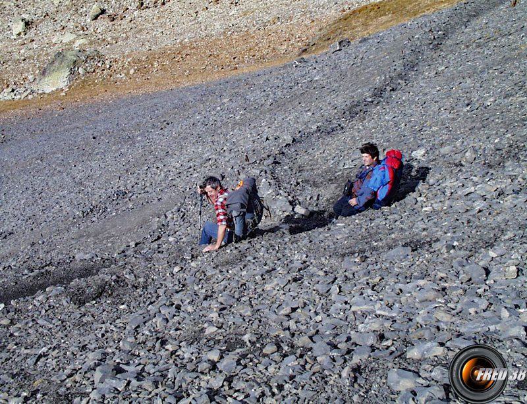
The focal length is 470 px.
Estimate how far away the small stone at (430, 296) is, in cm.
553.5
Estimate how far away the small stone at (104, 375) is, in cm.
518.4
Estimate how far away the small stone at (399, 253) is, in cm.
685.5
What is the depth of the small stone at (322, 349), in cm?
498.8
